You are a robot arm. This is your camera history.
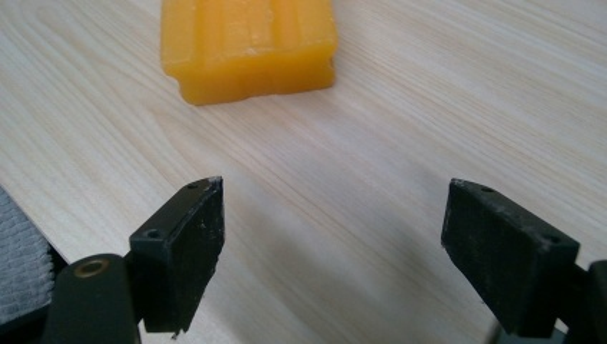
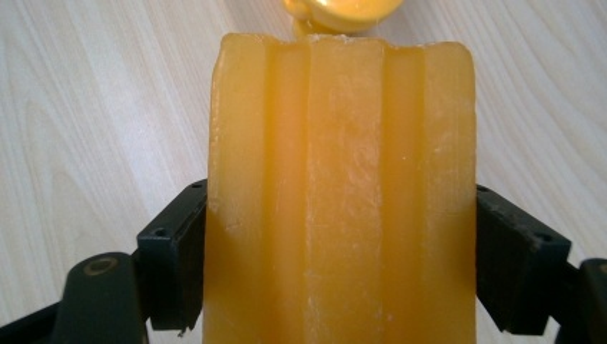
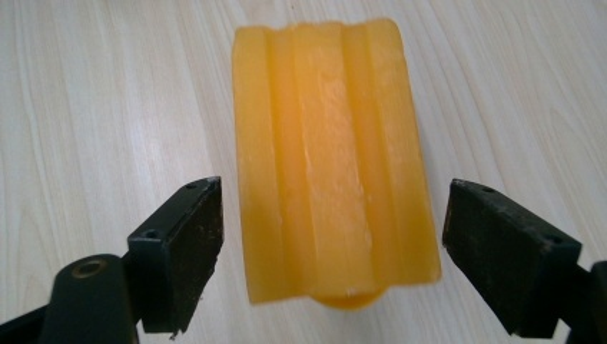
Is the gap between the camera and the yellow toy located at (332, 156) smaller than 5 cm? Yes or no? no
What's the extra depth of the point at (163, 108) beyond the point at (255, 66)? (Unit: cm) around 8.7 cm
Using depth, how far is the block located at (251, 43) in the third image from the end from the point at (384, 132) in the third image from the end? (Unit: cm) around 6.6 cm
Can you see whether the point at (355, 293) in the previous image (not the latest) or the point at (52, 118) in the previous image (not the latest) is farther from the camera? the point at (52, 118) in the previous image (not the latest)
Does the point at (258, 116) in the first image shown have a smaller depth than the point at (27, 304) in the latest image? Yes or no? yes
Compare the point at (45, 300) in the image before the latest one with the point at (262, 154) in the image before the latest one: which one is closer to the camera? the point at (262, 154) in the image before the latest one
